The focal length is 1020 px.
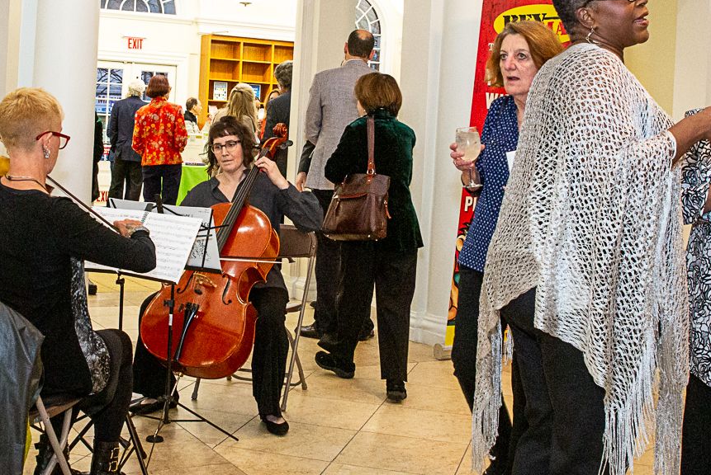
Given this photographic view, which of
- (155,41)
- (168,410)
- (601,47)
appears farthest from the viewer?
(155,41)

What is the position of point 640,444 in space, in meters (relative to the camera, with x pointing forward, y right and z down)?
(2.29, 0.60, 0.44)

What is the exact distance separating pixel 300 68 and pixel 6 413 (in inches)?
213

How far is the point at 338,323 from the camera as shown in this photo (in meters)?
5.55

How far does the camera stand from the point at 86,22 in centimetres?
486

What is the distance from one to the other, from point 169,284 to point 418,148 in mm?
2767

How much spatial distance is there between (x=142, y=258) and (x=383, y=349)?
2.07 m

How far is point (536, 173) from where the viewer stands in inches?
89.5

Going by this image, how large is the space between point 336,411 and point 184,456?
953 mm

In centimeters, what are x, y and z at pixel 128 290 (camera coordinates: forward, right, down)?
(748, -168, 40)

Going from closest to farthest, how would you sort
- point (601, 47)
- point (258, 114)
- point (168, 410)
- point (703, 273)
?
point (601, 47), point (703, 273), point (168, 410), point (258, 114)

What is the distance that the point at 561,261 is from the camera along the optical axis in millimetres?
2214

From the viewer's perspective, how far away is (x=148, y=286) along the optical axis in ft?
24.6

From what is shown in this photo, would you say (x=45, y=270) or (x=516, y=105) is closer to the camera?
(x=45, y=270)

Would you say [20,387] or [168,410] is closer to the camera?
[20,387]

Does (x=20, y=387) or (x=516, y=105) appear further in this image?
(x=516, y=105)

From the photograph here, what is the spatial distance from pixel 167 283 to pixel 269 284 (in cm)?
69

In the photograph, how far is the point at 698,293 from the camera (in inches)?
111

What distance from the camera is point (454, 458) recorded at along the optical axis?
4.13 m

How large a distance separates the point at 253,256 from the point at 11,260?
1121mm

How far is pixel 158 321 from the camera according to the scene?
376 cm

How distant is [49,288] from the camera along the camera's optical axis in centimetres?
287

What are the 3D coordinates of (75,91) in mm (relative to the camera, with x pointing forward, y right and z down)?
(4854, -1373, -711)
